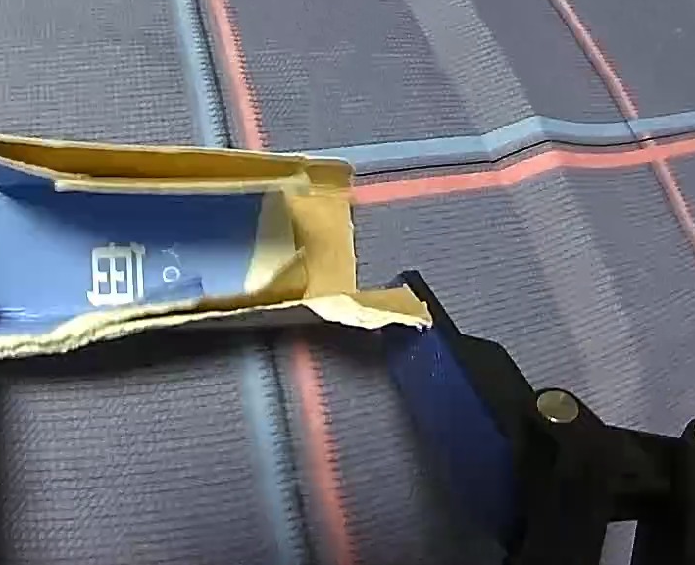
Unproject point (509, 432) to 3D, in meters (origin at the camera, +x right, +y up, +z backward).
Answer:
(0.024, -0.022, -0.085)

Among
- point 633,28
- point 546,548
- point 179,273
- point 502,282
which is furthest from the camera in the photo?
point 633,28

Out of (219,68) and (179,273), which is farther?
(219,68)

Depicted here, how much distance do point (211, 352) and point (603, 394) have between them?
102mm

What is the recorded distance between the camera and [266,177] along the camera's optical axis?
0.425 feet

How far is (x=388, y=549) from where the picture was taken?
120 millimetres

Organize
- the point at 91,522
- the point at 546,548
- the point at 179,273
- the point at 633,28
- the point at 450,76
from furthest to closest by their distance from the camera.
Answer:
1. the point at 633,28
2. the point at 450,76
3. the point at 179,273
4. the point at 91,522
5. the point at 546,548

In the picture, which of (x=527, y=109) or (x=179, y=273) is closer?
(x=179, y=273)

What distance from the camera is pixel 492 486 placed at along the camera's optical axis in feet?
0.276

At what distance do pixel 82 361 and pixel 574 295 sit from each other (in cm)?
12.4

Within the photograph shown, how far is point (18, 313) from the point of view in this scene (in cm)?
11.1

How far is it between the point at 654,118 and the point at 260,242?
16.3 cm

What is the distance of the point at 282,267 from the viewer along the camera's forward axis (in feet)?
0.434

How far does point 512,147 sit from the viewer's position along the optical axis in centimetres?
17.4

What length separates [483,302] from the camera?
0.150 m

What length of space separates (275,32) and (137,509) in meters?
0.133

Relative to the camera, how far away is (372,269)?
0.144 meters

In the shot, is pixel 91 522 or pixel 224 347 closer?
pixel 91 522

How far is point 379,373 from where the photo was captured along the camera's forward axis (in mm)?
135

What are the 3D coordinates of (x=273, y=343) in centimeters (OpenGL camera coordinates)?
(-1.5, -1.3, -13.0)

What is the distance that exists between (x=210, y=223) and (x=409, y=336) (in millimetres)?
50

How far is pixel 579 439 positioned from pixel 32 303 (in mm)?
104

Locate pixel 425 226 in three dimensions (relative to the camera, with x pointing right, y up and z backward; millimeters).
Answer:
(20, 14, -154)
